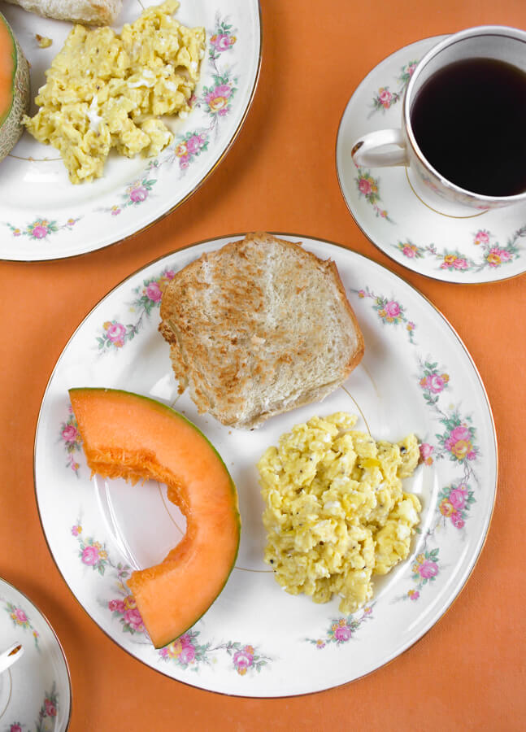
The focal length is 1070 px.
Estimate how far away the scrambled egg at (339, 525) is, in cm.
58.0
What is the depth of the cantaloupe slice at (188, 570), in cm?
57.5
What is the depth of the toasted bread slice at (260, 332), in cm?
58.3
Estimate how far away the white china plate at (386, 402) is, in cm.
59.4
